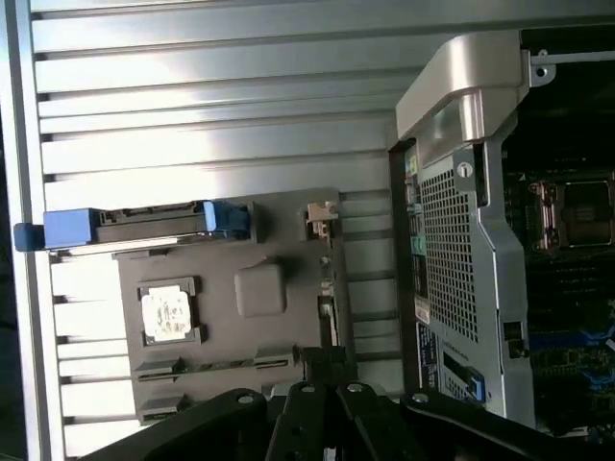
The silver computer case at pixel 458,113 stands 16.8 centimetres high.
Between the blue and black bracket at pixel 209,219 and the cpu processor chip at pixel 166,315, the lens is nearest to the blue and black bracket.
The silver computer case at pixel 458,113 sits 22.0 centimetres from the camera.
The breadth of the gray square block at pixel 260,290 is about 2.9 centimetres.
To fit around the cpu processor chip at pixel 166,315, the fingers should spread 4.4 centimetres.
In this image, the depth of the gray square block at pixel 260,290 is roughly 22.6 centimetres.
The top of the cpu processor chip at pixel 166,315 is 2.1 centimetres above the work surface.
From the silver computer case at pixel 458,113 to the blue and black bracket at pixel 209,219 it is 15.6 centimetres.
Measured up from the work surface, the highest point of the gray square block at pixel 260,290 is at 14.3 centimetres.
